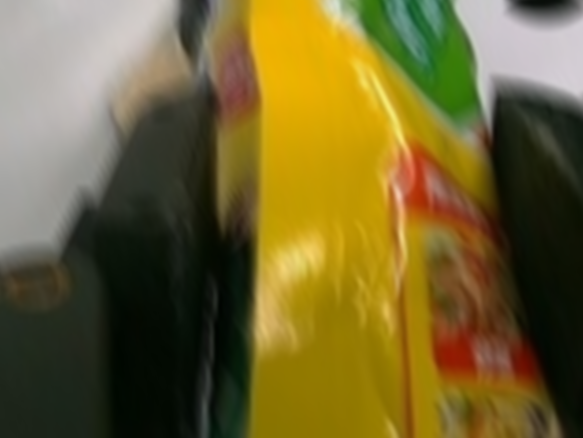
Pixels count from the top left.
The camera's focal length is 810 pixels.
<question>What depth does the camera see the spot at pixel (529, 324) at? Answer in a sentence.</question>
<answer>The estimated depth of the spot at pixel (529, 324) from the camera is 9.2cm.</answer>
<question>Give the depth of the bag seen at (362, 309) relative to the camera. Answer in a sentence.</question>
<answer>From the viewpoint of this photo, the bag seen at (362, 309) is 8.1cm away.</answer>
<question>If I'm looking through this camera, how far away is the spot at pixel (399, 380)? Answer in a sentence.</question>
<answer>From where the picture was taken, the spot at pixel (399, 380) is about 7.9cm away.</answer>
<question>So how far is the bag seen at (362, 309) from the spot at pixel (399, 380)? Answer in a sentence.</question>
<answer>Measured point to point, the bag seen at (362, 309) and the spot at pixel (399, 380) are 0.8cm apart.</answer>
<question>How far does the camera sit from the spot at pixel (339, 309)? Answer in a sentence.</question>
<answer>The picture puts the spot at pixel (339, 309) at a depth of 8.1cm.</answer>
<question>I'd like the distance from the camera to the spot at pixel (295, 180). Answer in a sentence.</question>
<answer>The spot at pixel (295, 180) is at a depth of 8.5cm.</answer>
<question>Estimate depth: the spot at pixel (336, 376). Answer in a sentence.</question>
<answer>The picture puts the spot at pixel (336, 376) at a depth of 7.8cm.</answer>
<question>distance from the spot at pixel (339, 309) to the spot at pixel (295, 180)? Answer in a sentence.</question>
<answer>Taking depth into account, the spot at pixel (339, 309) and the spot at pixel (295, 180) are 1.4cm apart.</answer>
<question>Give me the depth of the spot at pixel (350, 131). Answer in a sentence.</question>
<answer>The distance from the camera to the spot at pixel (350, 131) is 8.9cm.</answer>
